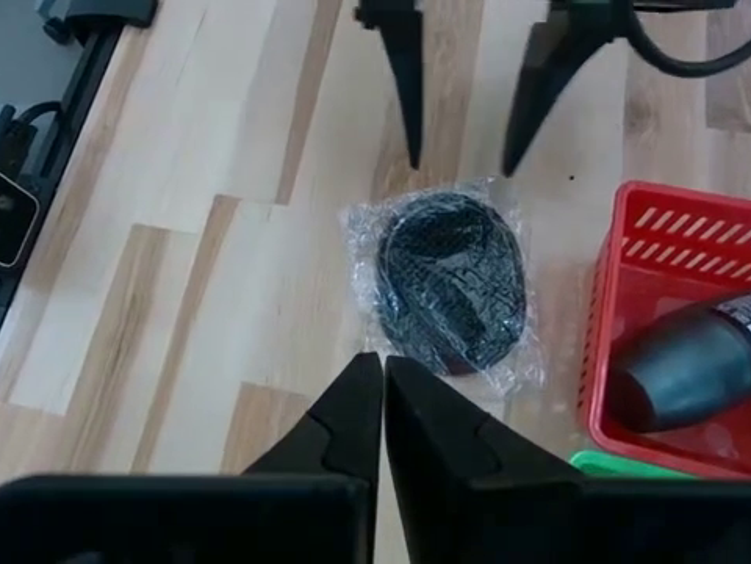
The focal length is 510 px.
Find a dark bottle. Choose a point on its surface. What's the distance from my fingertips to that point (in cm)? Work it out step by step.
Where the fingertips would meet: pixel (382, 371), depth ≈ 10.9 cm
Dark bottle: pixel (709, 368), depth ≈ 20.4 cm
Forward = object depth − fingertip depth = 20.4 − 10.9 = 9.5 cm
Right of the fingertips ≈ 14.2 cm
Down from the fingertips ≈ 1.6 cm
Distance = √(forward² + right² + down²) = √(9.5² + 14.2² + 1.6²) = 17.2 cm
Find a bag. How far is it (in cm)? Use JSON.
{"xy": [449, 282], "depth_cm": 25.7}
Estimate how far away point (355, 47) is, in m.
0.319
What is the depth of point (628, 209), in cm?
22.4
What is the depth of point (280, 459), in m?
0.062
